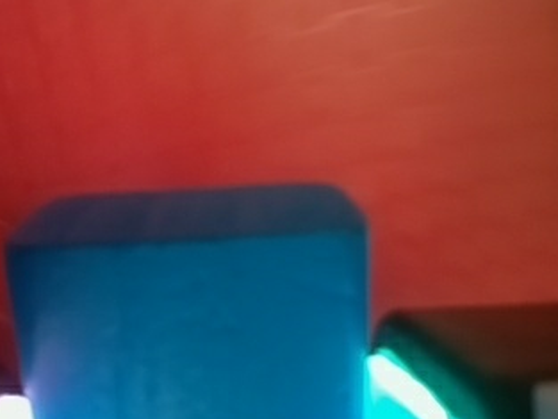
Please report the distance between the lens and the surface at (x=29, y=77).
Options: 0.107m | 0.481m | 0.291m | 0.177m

0.107m

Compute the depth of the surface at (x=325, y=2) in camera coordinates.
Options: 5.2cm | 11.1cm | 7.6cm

11.1cm

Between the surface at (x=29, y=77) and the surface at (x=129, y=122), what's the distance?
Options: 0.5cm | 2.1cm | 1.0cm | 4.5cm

2.1cm

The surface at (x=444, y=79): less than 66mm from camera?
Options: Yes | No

No

